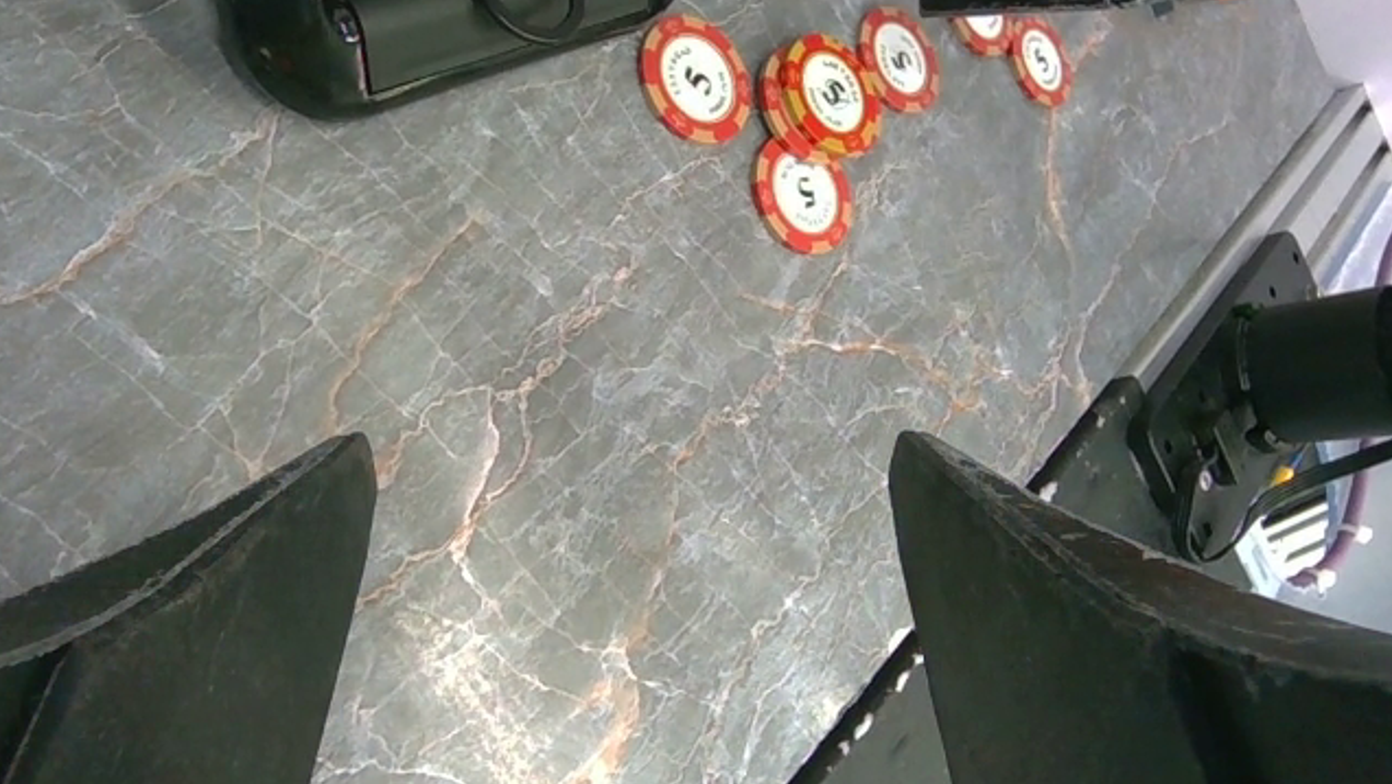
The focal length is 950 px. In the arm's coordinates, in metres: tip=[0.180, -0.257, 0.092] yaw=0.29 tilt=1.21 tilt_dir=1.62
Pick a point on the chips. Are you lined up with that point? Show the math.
Chips: at (806, 191)
Where the gripper would land if it went straight down: (437, 501)
Offset right in the picture ≈ 0.114 m
Offset up in the picture ≈ 0.101 m
Picture right, in the arm's axes = (cos(yaw), sin(yaw)) = (cos(0.29), sin(0.29)) = (0.958, 0.286)
Picture up, in the arm's axes = (-sin(yaw), cos(yaw)) = (-0.286, 0.958)
Move = offset right × picture right + offset up × picture up = 0.114 × (0.958, 0.286) + 0.101 × (-0.286, 0.958) = (0.080, 0.129) m
New position = tip + move = (0.180, -0.257) + (0.080, 0.129) = (0.260, -0.128) m
Length of the move = √(0.080² + 0.129²) = 0.152 m
Lined up (within 0.02 m)? 0.152 ≥ 0.02, so no
